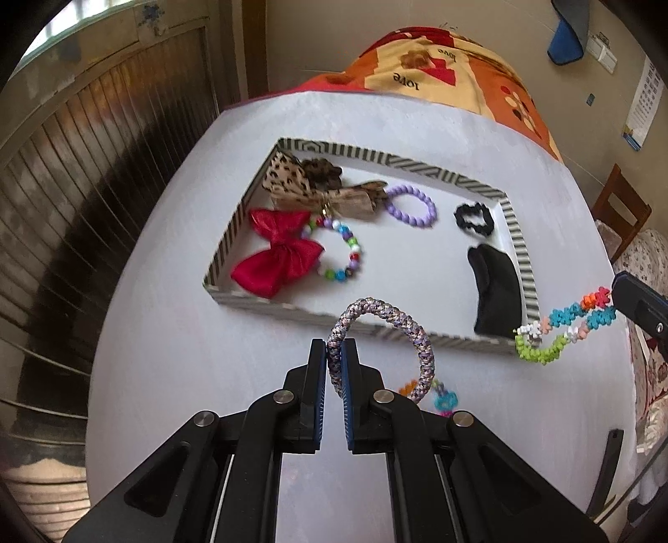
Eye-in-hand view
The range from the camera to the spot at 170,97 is 31.8 centimetres.
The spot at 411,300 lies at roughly 24.4 centimetres from the camera.
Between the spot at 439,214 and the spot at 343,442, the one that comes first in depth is the spot at 343,442.
